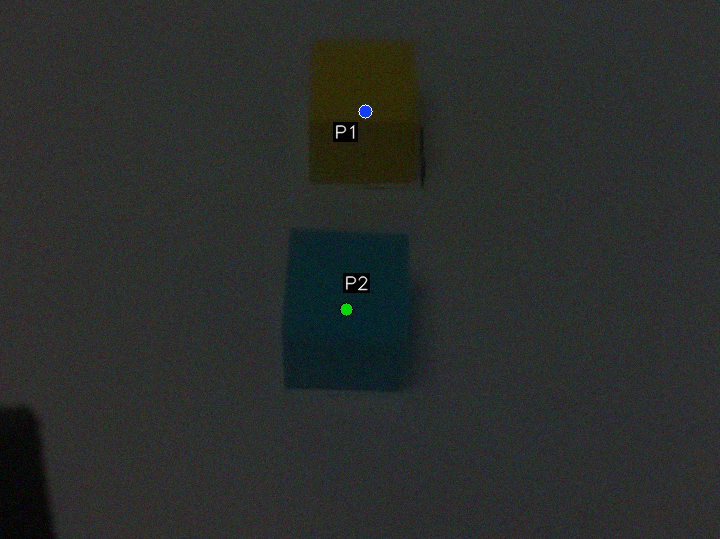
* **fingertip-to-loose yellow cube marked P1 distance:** 225 millimeters
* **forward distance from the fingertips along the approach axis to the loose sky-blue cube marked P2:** 161 millimeters
